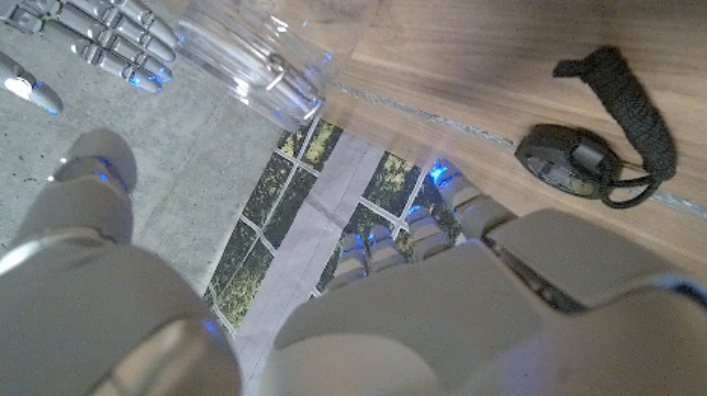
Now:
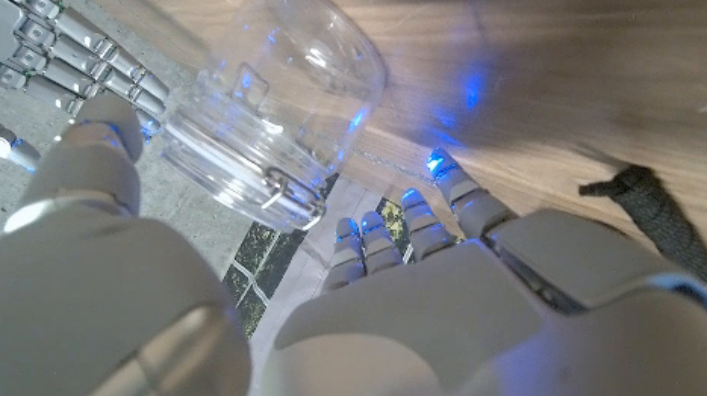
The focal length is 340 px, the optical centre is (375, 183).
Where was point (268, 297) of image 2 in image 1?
[275, 247]
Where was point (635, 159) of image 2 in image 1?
[603, 39]
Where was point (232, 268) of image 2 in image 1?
[240, 222]
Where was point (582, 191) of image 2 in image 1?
[555, 72]
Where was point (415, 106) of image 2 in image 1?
[410, 19]
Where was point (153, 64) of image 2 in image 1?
[160, 12]
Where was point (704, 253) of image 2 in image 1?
[668, 140]
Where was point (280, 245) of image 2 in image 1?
[286, 199]
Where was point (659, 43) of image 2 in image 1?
out of view
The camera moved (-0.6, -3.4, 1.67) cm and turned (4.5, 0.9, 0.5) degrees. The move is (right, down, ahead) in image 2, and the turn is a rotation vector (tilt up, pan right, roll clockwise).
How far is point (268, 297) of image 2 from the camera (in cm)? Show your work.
Same point in image 1: (275, 247)
Lens distortion: small, but non-square pixels can throw off triangulation
Depth by eye ≈ 76.7 cm
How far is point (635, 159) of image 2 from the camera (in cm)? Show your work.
Same point in image 1: (603, 39)
Lens distortion: small, but non-square pixels can throw off triangulation
Depth by eye ≈ 12.0 cm
